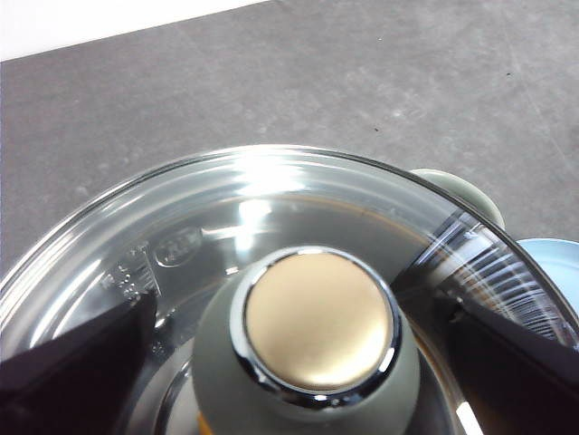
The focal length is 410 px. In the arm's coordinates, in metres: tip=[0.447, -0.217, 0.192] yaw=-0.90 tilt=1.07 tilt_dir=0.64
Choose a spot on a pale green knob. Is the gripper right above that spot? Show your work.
Pale green knob: pixel (312, 349)
Where the gripper would land: (295, 301)
Offset right in the picture ≈ 0.003 m
Offset up in the picture ≈ -0.023 m
Picture right, in the arm's axes = (cos(yaw), sin(yaw)) = (cos(-0.90), sin(-0.90)) = (0.622, -0.783)
Picture up, in the arm's axes = (-sin(yaw), cos(yaw)) = (0.783, 0.622)
Move = offset right * picture right + offset up * picture up = 0.003 * (0.622, -0.783) + (-0.023) * (0.783, 0.622) = (-0.016, -0.017) m
Target = tip + move = (0.447, -0.217) + (-0.016, -0.017) = (0.431, -0.234) m
Length of the move = sqrt((-0.016)^2 + (-0.017)^2) = 0.023 m
Lined up (within 0.02 m)? 0.023 >= 0.02, so no
